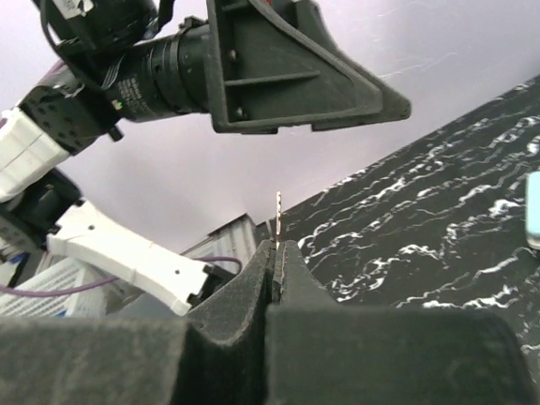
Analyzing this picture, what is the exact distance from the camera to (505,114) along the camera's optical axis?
2.395ft

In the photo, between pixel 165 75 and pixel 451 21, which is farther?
pixel 451 21

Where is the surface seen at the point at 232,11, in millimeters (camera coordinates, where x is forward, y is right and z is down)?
(206, -19, -96)

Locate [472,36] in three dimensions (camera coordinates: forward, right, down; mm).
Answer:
(758, 393, -324)

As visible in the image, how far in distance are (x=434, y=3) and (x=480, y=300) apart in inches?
21.05

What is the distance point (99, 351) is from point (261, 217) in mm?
852

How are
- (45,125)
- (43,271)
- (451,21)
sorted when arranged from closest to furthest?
(45,125), (451,21), (43,271)

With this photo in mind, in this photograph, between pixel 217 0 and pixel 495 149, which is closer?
pixel 217 0

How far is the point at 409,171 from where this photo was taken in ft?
2.440

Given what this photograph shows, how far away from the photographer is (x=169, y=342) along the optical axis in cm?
3.7

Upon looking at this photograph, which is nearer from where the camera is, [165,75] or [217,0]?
[217,0]

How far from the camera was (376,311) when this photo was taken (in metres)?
0.033

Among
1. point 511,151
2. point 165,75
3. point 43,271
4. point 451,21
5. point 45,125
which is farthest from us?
point 43,271

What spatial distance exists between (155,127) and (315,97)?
59.3 cm

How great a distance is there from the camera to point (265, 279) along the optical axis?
0.350 ft

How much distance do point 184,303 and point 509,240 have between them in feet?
1.455

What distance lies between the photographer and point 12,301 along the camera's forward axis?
927 millimetres

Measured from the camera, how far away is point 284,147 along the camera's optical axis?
812 mm

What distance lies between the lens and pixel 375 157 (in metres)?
0.824

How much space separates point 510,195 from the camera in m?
0.590

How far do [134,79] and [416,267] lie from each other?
1.518 feet

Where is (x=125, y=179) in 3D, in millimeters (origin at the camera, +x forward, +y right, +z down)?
(786, -271, -43)

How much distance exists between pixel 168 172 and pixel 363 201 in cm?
37.6
